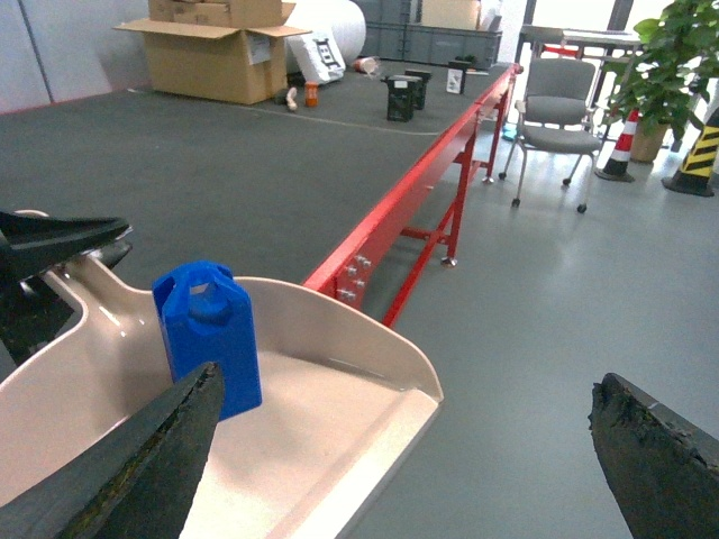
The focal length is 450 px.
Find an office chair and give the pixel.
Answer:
(557, 125)

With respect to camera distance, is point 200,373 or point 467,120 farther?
point 467,120

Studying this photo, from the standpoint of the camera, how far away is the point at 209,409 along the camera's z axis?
3.65 inches

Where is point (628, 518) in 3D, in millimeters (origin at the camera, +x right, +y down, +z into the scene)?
(51, 47, 87)

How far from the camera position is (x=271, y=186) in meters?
0.99

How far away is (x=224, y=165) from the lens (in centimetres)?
108.9

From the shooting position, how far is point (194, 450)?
8.7 cm

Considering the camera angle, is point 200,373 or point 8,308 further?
point 8,308

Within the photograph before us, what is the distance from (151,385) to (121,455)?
0.24 m

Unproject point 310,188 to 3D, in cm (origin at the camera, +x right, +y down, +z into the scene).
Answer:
(-12.5, -20.0, 99.2)

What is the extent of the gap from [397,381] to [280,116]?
141.2cm

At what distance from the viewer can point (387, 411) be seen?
28.2cm

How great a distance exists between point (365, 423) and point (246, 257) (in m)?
0.51

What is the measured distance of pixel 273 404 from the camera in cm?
28.5

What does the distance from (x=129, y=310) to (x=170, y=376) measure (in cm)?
5.0

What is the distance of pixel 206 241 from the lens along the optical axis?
30.22 inches

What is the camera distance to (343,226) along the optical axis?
2.772 ft

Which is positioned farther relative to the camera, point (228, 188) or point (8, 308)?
point (228, 188)
